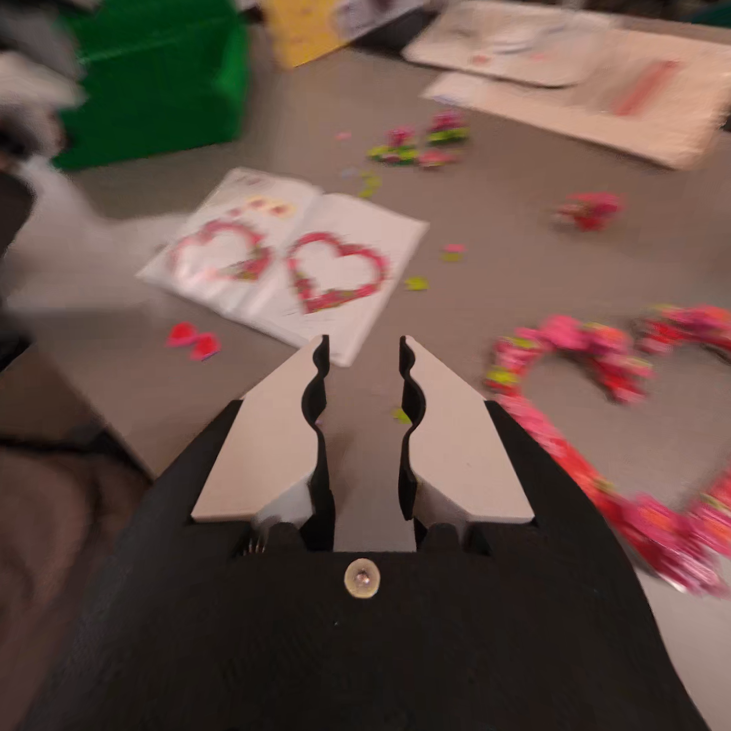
Operator: How far back from the lens is the spot at pixel column 76, row 610? Give it in centimeters. Reply in plain English.
Robot: The spot at pixel column 76, row 610 is at a depth of 21.6 cm.
Operator: does the spot at pixel column 190, row 17 exceed 77 cm in distance from the camera
(yes/no)
Robot: no
Operator: between the spot at pixel column 577, row 481 and the spot at pixel column 252, row 290 which is further from camera
Reply in plain English.
Robot: Depth comparison of the spot at pixel column 577, row 481 and the spot at pixel column 252, row 290: the farther is the spot at pixel column 252, row 290.
Operator: What's the camera depth reading for the spot at pixel column 156, row 339? Give it in centimeters. Reply in plain English.
Robot: The distance between the lens and the spot at pixel column 156, row 339 is 28.7 cm.
Operator: Tell me the distance from the viewpoint to the spot at pixel column 669, row 553. Give it in centimeters. Reply in plain English.
Robot: The spot at pixel column 669, row 553 appears at a camera distance of 15.9 cm.
Operator: the depth at the spot at pixel column 703, row 60? Give it in centimeters. Reply in plain English.
Robot: Along the camera's viewing axis, the spot at pixel column 703, row 60 is 34.1 cm out.
